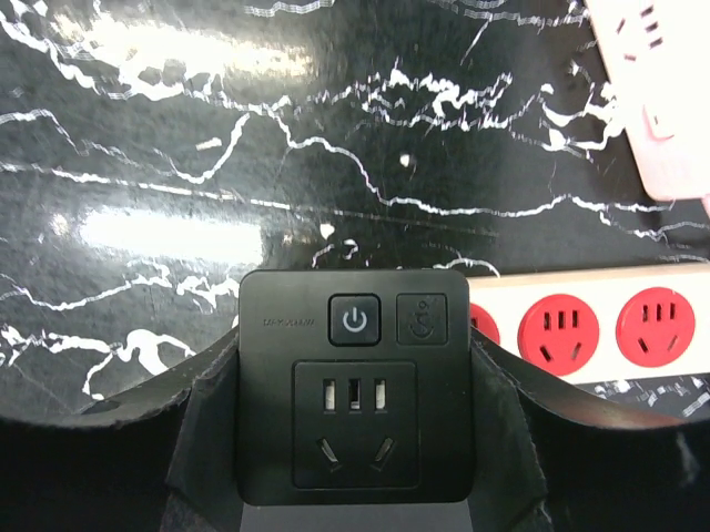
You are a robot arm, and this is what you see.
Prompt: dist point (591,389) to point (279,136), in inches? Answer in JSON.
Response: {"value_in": 7.9}

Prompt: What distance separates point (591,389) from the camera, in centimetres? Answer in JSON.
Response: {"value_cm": 22.3}

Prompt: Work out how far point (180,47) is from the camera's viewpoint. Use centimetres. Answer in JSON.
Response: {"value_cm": 18.8}

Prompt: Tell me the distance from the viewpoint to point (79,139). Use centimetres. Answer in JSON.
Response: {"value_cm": 18.9}

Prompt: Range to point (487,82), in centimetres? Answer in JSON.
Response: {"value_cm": 20.1}

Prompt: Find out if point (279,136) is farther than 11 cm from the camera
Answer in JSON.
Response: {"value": true}

